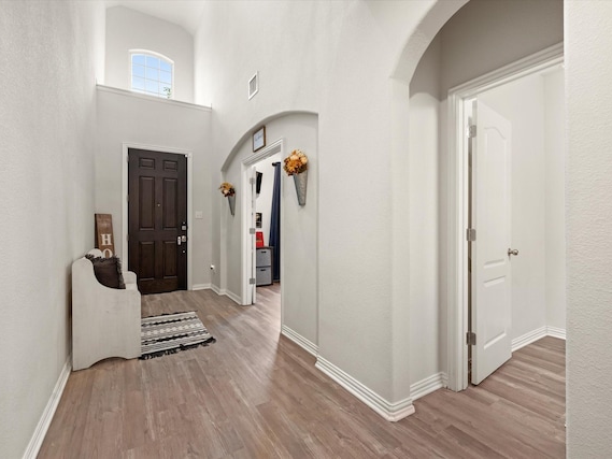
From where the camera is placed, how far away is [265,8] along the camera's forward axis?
3.67 metres

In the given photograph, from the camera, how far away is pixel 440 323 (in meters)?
2.28

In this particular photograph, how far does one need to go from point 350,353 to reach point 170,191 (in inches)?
175

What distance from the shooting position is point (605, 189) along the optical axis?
1.05m

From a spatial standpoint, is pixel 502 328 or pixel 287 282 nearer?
pixel 502 328

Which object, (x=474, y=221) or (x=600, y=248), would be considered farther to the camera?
(x=474, y=221)

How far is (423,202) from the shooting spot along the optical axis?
2.19 meters

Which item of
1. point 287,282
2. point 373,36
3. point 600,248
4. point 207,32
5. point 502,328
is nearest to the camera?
point 600,248

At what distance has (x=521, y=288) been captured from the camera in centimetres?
297

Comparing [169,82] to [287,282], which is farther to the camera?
[169,82]

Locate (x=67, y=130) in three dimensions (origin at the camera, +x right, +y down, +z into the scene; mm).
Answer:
(-1959, -814, 2667)

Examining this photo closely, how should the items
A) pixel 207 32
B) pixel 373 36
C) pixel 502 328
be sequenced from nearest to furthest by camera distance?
pixel 373 36
pixel 502 328
pixel 207 32

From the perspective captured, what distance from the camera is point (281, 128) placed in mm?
3484

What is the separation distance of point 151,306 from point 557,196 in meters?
5.12

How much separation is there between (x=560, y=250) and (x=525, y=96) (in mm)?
1594

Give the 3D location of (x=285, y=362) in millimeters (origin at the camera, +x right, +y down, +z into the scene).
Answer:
(-167, 1125, 2678)

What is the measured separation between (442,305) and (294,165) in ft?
5.57

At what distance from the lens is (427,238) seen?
2219 millimetres

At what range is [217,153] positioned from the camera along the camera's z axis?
5.45 metres

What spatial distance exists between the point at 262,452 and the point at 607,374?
1.53m

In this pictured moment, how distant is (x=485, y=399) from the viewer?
2.08 meters

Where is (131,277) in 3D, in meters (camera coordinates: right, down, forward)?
(-2.15, 0.60, 3.98)

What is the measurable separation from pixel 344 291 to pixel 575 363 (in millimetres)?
1375
